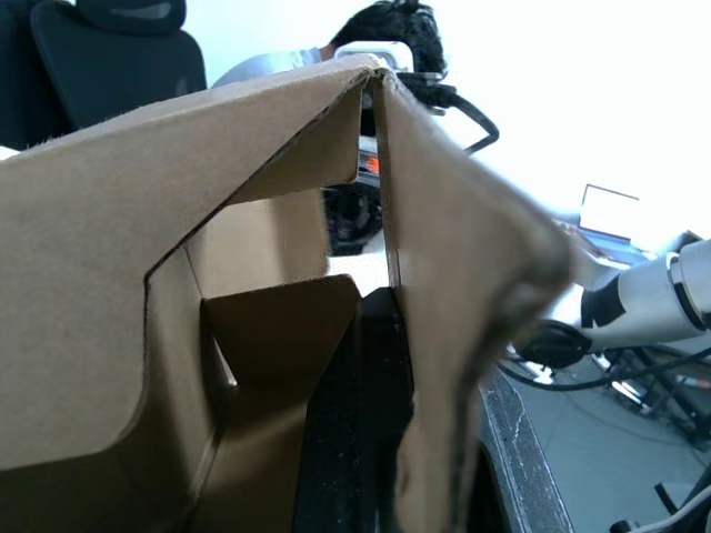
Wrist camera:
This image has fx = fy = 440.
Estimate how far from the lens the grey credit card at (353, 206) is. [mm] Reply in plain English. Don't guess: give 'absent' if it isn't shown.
absent
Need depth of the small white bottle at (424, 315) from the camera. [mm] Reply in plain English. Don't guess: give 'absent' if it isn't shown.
absent
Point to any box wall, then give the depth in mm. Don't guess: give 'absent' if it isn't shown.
(456, 289), 59 mm
